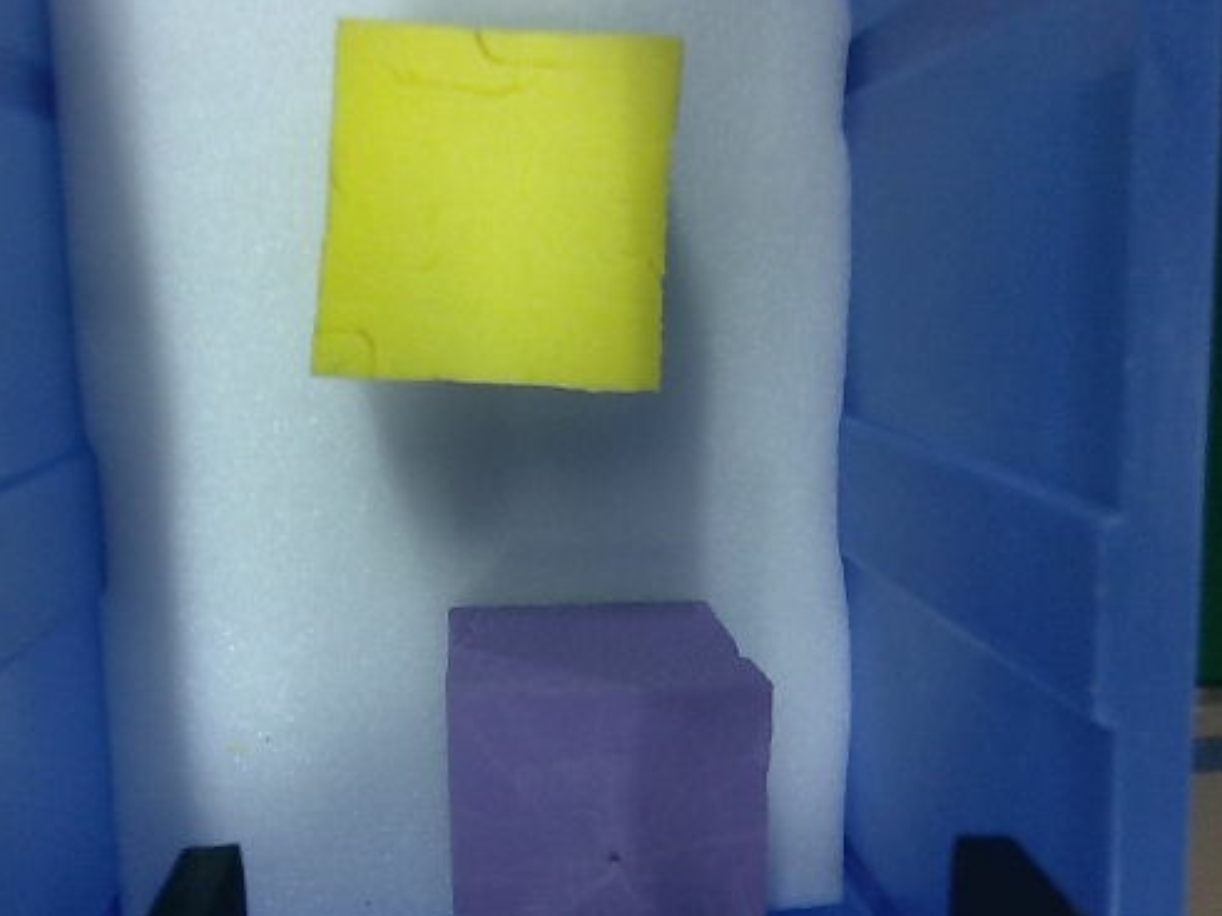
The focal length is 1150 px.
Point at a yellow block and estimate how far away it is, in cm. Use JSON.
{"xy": [494, 202], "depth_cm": 19.3}
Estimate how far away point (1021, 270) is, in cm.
18.3
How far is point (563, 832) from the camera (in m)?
0.209
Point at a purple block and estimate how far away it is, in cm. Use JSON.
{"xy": [608, 800], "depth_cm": 20.8}
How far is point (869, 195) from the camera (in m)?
0.243
